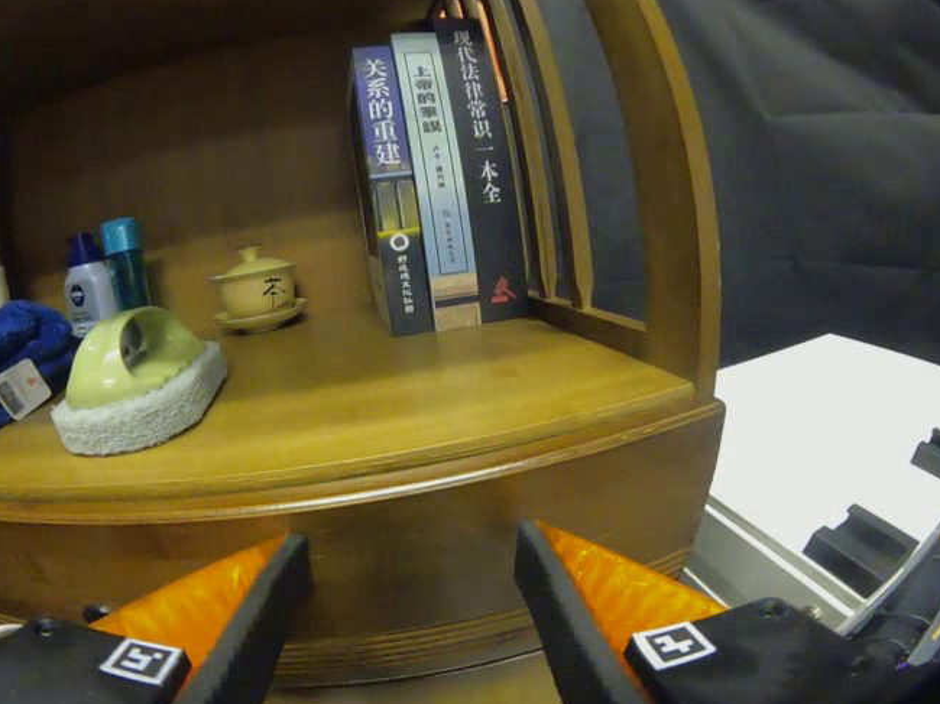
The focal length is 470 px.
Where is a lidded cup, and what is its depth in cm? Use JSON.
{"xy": [256, 288], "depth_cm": 41.5}
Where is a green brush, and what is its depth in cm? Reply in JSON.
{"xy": [141, 382], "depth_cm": 19.2}
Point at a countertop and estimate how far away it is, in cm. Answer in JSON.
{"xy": [389, 404], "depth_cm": 21.0}
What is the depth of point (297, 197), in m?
0.487
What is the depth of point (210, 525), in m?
0.138
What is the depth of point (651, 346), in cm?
19.9
